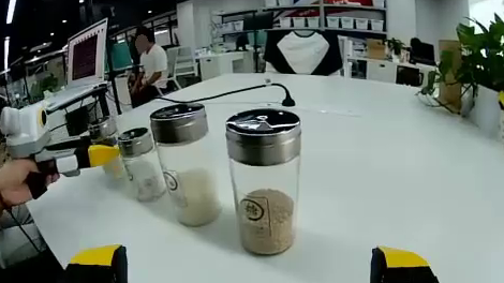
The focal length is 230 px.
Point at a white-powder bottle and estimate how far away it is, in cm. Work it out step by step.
Location: (184, 165)
Edge pixels: (162, 169), (208, 160)
Apparent span = √((208 - 162)² + (169 - 160)²) = 47 px
Actual span ≈ 4.4 cm
Distance = focal length × actual span / apparent span = 230 × 4.4 / 47 = 21.5 cm
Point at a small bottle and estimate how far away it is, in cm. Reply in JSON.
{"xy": [137, 165], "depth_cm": 24.8}
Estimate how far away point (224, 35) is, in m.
5.603
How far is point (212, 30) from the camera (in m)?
5.564
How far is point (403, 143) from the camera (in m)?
0.365
